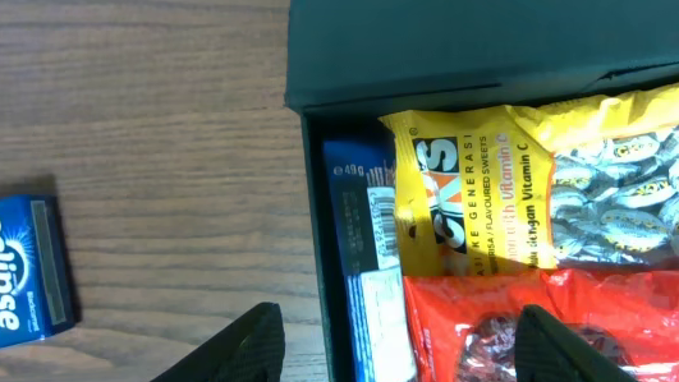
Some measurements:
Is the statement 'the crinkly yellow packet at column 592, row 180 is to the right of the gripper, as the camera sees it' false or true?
true
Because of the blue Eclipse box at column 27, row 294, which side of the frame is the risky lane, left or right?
left
